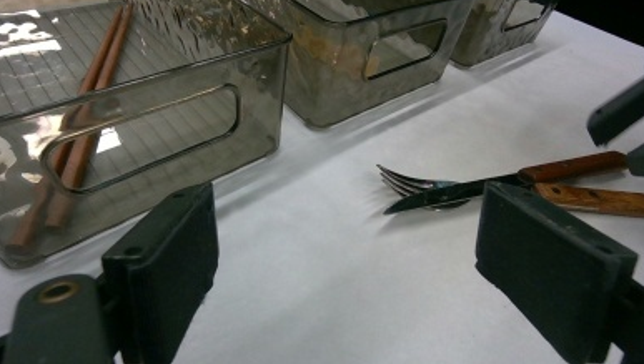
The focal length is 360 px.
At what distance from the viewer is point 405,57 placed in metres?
0.264

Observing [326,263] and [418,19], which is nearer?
[326,263]

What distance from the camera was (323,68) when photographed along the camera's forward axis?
214 millimetres

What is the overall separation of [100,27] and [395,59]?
25.1 centimetres

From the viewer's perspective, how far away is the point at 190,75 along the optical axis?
0.488ft

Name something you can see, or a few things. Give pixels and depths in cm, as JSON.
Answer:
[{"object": "fork", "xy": [398, 178], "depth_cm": 22.3}, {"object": "knife", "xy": [445, 196], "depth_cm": 20.9}]

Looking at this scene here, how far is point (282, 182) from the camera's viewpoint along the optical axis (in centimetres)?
21.4

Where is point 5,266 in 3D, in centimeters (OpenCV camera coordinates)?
(-13.9, 3.7, 15.6)

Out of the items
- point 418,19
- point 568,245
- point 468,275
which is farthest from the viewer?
point 418,19

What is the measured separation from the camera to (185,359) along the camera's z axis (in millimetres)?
143

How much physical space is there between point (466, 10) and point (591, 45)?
0.917ft

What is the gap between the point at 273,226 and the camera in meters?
0.191

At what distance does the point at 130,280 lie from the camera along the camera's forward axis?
2.39 inches

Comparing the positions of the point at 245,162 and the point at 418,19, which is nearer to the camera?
the point at 245,162

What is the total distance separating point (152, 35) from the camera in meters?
0.303

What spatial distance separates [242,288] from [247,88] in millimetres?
96

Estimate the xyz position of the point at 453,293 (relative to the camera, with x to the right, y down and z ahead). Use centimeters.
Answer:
(6.5, 5.5, 17.9)

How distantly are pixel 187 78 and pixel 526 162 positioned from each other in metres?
0.234
